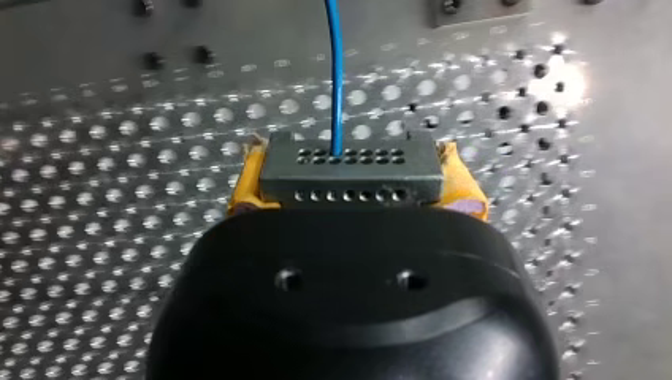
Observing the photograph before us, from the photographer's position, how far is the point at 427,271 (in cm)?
7.4

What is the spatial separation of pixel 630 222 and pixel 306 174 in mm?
240

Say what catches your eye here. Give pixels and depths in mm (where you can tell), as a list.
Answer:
- grey connector (354, 186): 112 mm
- blue cable (338, 65)

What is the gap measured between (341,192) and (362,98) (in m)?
0.168

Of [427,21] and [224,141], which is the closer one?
[427,21]

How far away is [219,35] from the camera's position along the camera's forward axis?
27.2cm

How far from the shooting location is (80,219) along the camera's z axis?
0.308 m

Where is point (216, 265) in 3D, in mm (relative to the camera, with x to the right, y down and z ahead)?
(-19, 11, 78)

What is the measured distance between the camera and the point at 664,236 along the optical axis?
0.898ft

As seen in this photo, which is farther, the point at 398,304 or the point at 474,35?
the point at 474,35

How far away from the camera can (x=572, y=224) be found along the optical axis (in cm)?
27.7

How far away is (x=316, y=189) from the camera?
114mm

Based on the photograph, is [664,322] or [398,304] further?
[664,322]

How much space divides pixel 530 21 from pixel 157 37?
207 millimetres

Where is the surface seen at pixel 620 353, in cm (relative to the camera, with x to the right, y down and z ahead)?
(17.6, 9.8, 29.3)

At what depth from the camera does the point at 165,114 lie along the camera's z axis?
0.937 ft

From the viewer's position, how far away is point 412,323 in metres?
0.066

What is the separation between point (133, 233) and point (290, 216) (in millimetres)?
251
